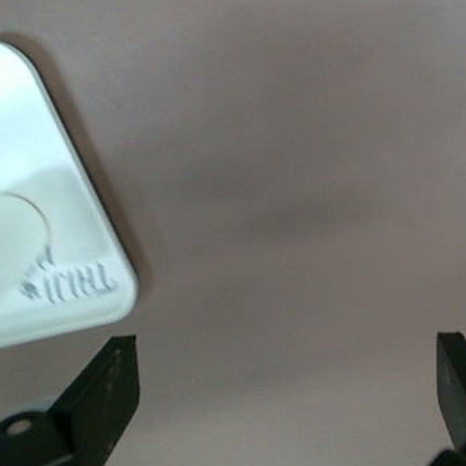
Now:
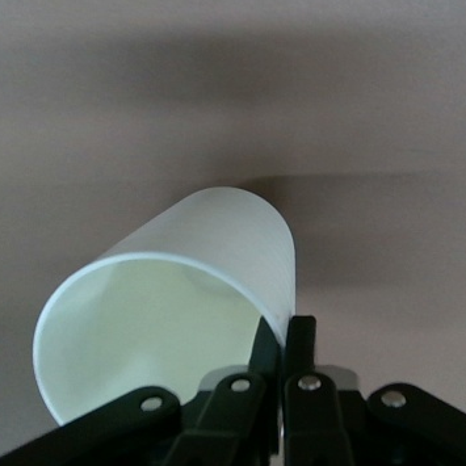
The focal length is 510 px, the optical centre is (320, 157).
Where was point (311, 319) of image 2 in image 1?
on the gripper
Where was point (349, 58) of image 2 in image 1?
out of view
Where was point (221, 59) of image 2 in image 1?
out of view
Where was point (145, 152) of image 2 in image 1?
out of view
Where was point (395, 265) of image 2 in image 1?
out of view
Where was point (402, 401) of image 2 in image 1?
on the gripper
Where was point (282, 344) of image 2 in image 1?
on the gripper
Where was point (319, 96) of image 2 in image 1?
out of view
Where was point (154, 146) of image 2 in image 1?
out of view
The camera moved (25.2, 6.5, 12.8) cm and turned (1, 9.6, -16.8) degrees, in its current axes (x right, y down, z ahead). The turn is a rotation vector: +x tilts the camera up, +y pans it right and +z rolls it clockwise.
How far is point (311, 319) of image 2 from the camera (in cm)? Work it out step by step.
Match in image 1: it moves with the camera, so can't triangulate
Depth ≈ 15.5 cm
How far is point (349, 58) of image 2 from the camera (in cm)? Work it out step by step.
Match in image 1: out of view, so can't triangulate
Depth ≈ 20.5 cm
